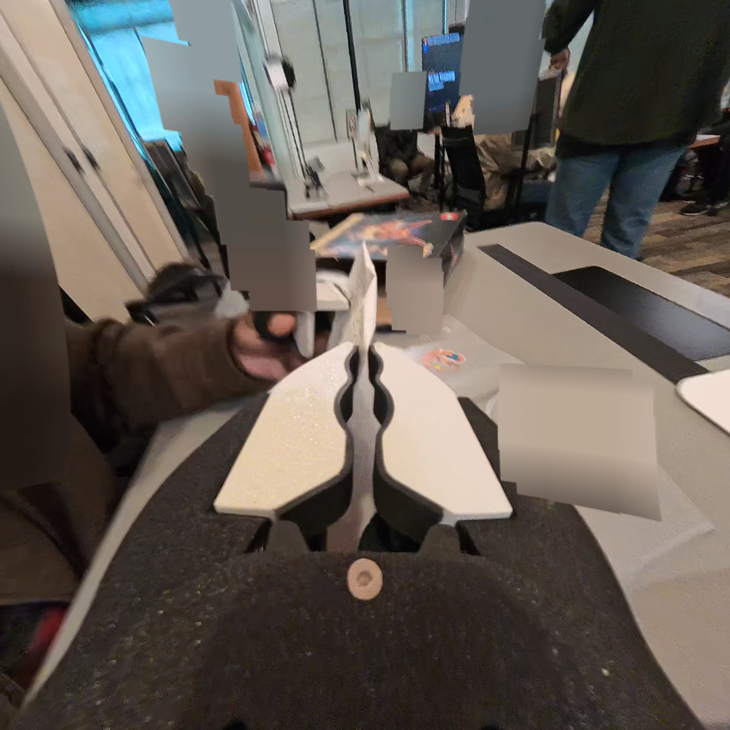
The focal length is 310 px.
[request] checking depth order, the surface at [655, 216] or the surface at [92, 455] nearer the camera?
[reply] surface at [92, 455]
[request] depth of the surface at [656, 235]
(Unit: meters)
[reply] 2.51
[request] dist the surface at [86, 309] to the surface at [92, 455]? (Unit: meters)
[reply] 2.66
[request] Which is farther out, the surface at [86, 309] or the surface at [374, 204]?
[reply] surface at [86, 309]
